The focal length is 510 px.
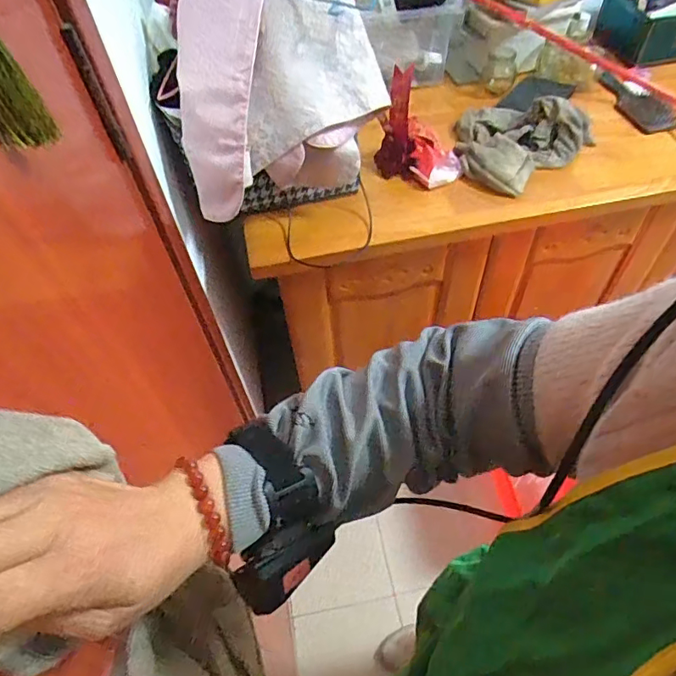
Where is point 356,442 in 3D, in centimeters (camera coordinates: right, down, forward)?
(1.2, 6.5, 30.8)

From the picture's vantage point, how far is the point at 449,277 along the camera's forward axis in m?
1.024

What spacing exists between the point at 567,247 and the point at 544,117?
0.799 feet

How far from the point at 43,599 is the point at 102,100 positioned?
522mm

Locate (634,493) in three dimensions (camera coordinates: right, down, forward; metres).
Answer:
(0.118, 0.062, 0.194)

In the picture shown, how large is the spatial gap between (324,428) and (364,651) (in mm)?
1121

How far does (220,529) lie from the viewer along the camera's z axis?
0.267m

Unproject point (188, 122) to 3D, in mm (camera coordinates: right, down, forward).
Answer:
(-218, -313, 778)

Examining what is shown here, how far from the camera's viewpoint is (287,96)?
2.583ft

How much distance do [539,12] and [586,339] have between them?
1.125 m

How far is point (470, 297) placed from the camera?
1092 mm

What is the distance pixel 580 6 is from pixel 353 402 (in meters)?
1.248

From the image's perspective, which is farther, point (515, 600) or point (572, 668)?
point (515, 600)

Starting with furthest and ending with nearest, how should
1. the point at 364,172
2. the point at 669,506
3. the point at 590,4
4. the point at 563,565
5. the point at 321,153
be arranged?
the point at 590,4 → the point at 364,172 → the point at 321,153 → the point at 563,565 → the point at 669,506

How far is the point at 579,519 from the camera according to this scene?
21.6 centimetres

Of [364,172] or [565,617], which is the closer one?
[565,617]

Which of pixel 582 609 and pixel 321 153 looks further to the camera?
pixel 321 153

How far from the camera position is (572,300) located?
1178 millimetres

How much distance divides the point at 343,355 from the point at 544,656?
957 millimetres

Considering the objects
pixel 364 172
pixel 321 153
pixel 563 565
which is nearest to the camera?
pixel 563 565

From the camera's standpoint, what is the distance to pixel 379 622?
1.199m

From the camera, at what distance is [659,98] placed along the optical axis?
1.061m

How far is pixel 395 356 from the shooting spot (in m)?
0.349
